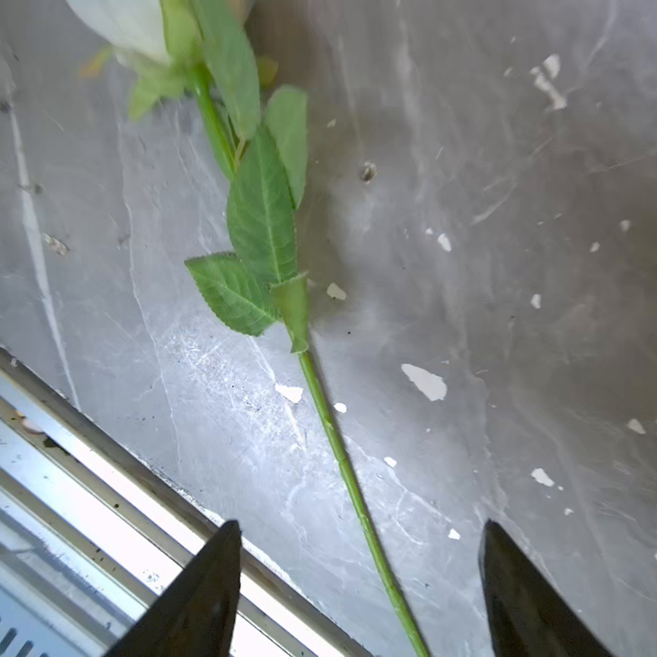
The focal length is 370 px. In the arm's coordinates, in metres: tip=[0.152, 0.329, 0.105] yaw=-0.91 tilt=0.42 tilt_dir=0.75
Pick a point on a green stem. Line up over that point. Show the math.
Green stem: at (393, 589)
Where the gripper would land: (364, 424)
Error right in the image ≈ 0.016 m
Error up in the image ≈ -0.082 m
Image right, in the arm's axes = (cos(yaw), sin(yaw)) = (cos(-0.91), sin(-0.91)) = (0.614, -0.790)
Image up, in the arm's axes = (-sin(yaw), cos(yaw)) = (0.790, 0.614)
Move = error right × image right + error up × image up = 0.016 × (0.614, -0.790) + (-0.082) × (0.790, 0.614) = (-0.055, -0.063) m
Goal = tip + move = (0.152, 0.329) + (-0.055, -0.063) = (0.097, 0.266) m
Distance to move = √((-0.055)² + (-0.063)²) = 0.084 m
Lined up to begin with (within 0.02 m)? 0.084 ≥ 0.02, so no
